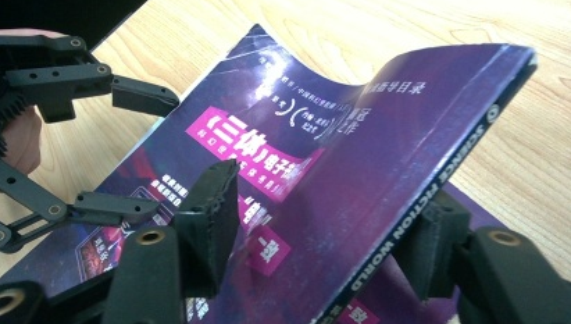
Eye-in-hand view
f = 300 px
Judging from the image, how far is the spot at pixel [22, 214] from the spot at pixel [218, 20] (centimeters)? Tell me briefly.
About 24.1 centimeters, straight-line.
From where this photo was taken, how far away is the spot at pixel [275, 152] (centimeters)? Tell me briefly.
Depth: 17.0 centimeters.
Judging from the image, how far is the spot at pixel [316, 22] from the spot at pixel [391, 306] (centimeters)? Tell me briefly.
Roughly 20.9 centimeters.
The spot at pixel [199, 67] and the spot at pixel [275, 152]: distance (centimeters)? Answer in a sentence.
It comes to 13.8 centimeters.
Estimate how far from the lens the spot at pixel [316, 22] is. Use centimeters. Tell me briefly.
Estimated at 24.2 centimeters.
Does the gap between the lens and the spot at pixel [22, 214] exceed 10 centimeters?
Yes.
